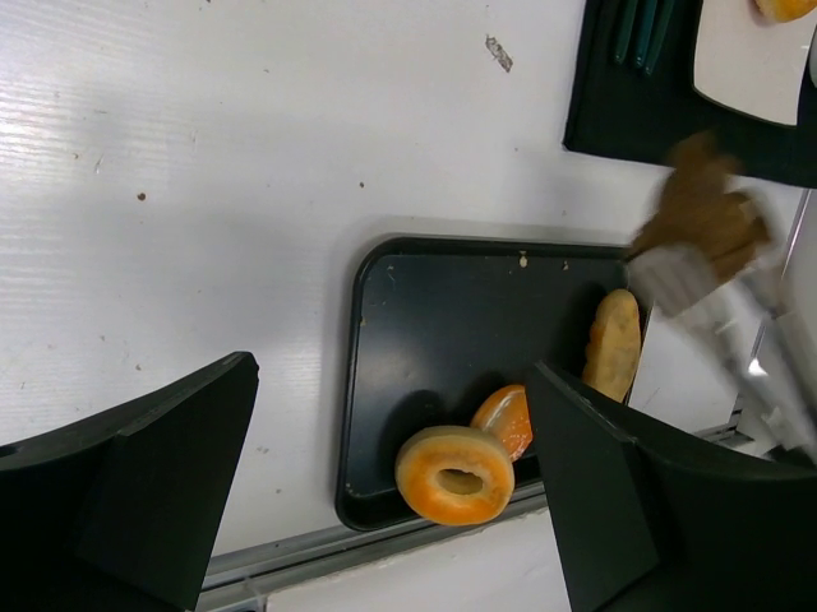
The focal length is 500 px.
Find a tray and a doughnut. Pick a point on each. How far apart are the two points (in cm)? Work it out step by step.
Tray: at (455, 318), depth ≈ 41.7 cm
Doughnut: at (452, 471), depth ≈ 41.2 cm
Gap in the image plane ≈ 12.6 cm
Depth gap = 41.7 - 41.2 = 0.5 cm
Distance = √(gap in the image plane² + depth gap²) = √(12.6² + 0.5²) = 12.6 cm
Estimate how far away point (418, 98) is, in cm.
34.5
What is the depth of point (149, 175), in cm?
27.6
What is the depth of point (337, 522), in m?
0.415
